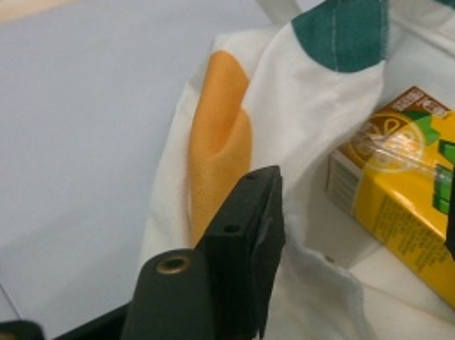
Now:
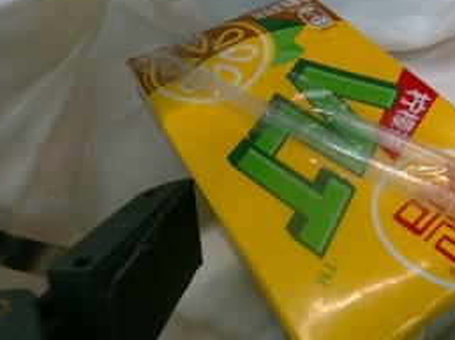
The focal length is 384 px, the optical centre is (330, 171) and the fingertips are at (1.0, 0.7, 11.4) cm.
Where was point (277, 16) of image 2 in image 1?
[411, 108]
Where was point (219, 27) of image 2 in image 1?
[378, 116]
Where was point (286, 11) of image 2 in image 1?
[414, 104]
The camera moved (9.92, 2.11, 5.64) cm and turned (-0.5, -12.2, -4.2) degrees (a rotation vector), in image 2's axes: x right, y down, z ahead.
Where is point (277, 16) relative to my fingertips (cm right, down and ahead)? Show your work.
In image 1: (411, 108)
Lens distortion: small
With the camera's turn undone = (411, 108) rotated by (0.5, 12.2, 4.2) degrees = (507, 110)
Parallax in x = 507 - 277 = 230 px
Pixels from centre = 507 - 330 = 177 px
Depth = (focal length · move right - pixels from centre · move ahead) / parallax = (384 · 9.92 - 177 · 5.64) / 230 = (3809.28 - 998.28) / 230 = 2811 / 230 = 12.2 cm
Right of the camera = (x - centre x) · depth / focal length = (277 - 330) · 12.2 / 384 = -1.7 cm
Down from the camera = (y - centre y) · depth / focal length = (16 - 171) · 12.2 / 384 = -4.9 cm
Offset = (right, down, depth) - fingertips = (-1.7, -4.9, 12.2) - (1.0, 0.7, 11.4) = (-2.7, -5.6, 0.8) cm
Between the fingers? no
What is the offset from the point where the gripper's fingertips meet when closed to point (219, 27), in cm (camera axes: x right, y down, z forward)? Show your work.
In image 1: (378, 116)
Lens distortion: small
With the camera's turn undone = (378, 116) rotated by (0.5, 12.2, 4.2) degrees = (469, 117)
Parallax in x = 469 - 219 = 250 px
Pixels from centre = 469 - 330 = 139 px
Depth = (focal length · move right - pixels from centre · move ahead) / parallax = (384 · 9.92 - 139 · 5.64) / 250 = (3809.28 - 783.96) / 250 = 3025.32 / 250 = 12.1 cm
Right of the camera = (x - centre x) · depth / focal length = (219 - 330) · 12.1 / 384 = -3.5 cm
Down from the camera = (y - centre y) · depth / focal length = (27 - 171) · 12.1 / 384 = -4.5 cm
Offset = (right, down, depth) - fingertips = (-3.5, -4.5, 12.1) - (1.0, 0.7, 11.4) = (-4.5, -5.2, 0.7) cm
Between the fingers? no
